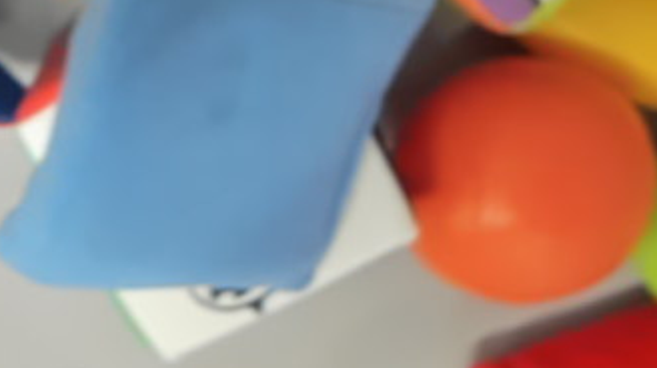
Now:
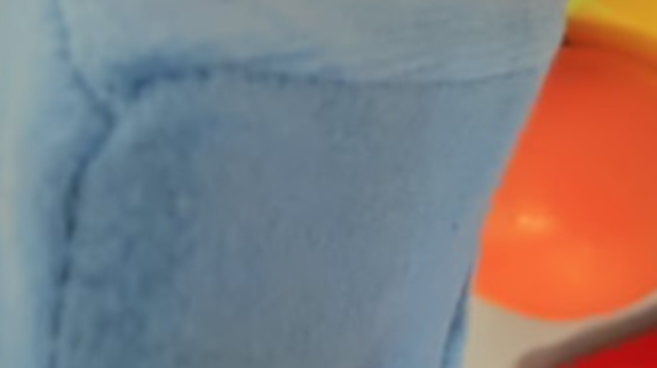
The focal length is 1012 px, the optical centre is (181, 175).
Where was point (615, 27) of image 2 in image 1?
[577, 42]
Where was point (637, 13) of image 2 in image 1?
[597, 31]
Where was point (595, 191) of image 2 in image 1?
[549, 187]
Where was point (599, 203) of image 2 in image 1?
[552, 198]
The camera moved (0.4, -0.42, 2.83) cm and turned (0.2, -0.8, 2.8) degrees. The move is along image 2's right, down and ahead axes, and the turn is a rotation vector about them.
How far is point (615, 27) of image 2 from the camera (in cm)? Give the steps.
Match in image 1: (577, 42)
Lens distortion: small
Without the rotation = (577, 42) rotated by (-0.2, 0.8, -2.8) degrees = (586, 25)
Parallax in x = 586 - 615 = -29 px
Pixels from centre = 586 - 181 = 405 px
Depth = (focal length × move right - pixels from centre × move ahead) / parallax = (1012 × 0.4 - 405 × 2.83) / (-29) = (404.8 - 1146.15) / (-29) = -741.35 / (-29) = 25.6 cm
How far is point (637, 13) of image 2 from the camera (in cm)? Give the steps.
Match in image 1: (597, 31)
Lens distortion: small
Without the rotation = (597, 31) rotated by (-0.2, 0.8, -2.8) degrees = (606, 13)
Parallax in x = 606 - 637 = -31 px
Pixels from centre = 606 - 181 = 425 px
Depth = (focal length × move right - pixels from centre × move ahead) / parallax = (1012 × 0.4 - 425 × 2.83) / (-31) = (404.8 - 1202.75) / (-31) = -797.95 / (-31) = 25.7 cm
